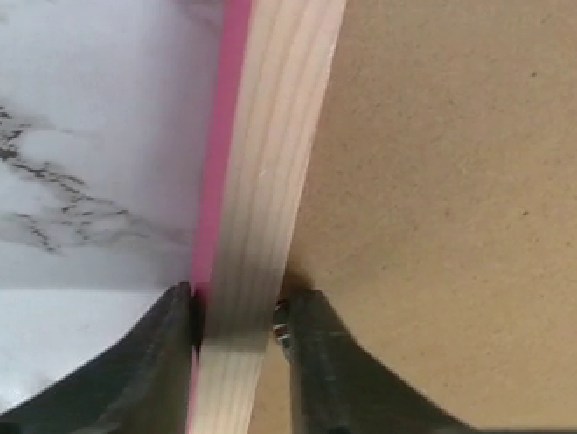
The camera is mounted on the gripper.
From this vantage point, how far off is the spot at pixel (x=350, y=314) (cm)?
16.3 centimetres, roughly.
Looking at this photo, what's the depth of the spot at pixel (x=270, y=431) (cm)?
The spot at pixel (x=270, y=431) sits about 18.4 centimetres away.
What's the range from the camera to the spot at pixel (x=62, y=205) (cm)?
Estimated at 13.4 centimetres.
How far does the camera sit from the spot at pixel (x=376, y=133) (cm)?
It's 13.3 centimetres away.
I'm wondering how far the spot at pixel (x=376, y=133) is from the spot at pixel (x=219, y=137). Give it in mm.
They're about 31 millimetres apart.
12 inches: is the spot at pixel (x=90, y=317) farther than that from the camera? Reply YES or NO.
NO
